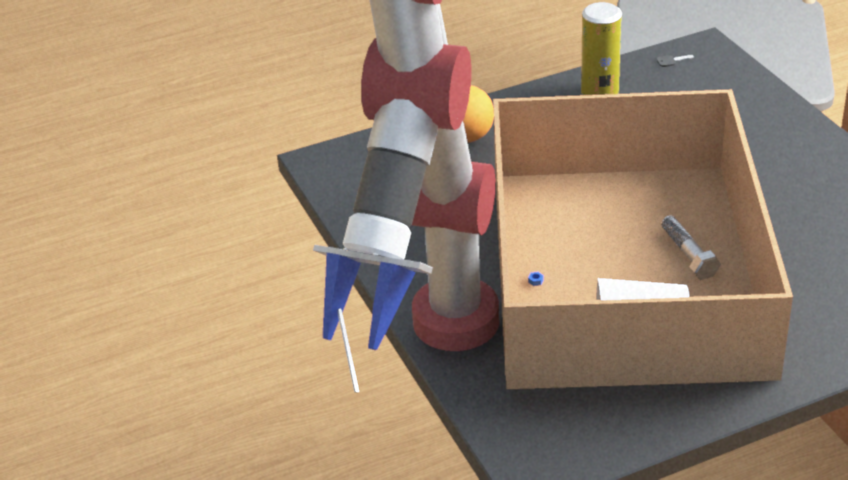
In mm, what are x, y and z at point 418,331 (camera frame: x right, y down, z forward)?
(-6, 105, 1647)

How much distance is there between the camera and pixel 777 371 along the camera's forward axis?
5.135 feet

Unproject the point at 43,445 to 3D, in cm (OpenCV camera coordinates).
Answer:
(-74.7, 40.4, 282.8)

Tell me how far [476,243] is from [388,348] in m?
1.432

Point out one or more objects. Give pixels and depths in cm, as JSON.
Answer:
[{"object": "bolt", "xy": [691, 249], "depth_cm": 171.6}]

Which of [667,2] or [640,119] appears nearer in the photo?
[640,119]

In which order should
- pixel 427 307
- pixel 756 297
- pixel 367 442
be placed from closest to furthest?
pixel 756 297 < pixel 427 307 < pixel 367 442

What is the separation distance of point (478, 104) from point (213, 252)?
1.483 metres

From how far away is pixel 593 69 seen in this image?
1.986m

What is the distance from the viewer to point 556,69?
3813mm

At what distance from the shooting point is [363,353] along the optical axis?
9.800ft

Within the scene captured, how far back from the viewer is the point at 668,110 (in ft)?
5.988

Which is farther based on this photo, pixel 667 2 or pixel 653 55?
pixel 667 2

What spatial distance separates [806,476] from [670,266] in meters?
1.096

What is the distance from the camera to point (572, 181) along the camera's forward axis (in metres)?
1.875

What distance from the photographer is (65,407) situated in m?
2.909

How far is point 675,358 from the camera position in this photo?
1554 millimetres

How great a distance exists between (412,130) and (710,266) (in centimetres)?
55.7
